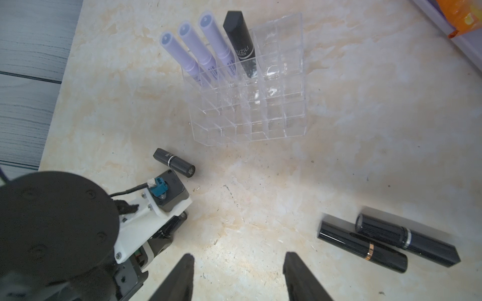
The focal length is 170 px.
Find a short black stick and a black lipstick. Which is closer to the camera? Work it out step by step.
Short black stick: at (174, 163), depth ≈ 25.9 cm
Black lipstick: at (241, 44), depth ≈ 17.5 cm
Depths: 17.5 < 25.9
Closer to the camera: black lipstick
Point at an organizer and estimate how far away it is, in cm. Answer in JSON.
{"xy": [260, 109], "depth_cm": 23.8}
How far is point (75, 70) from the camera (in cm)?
41.8
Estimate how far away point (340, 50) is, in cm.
21.2
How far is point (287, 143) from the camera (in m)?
0.222
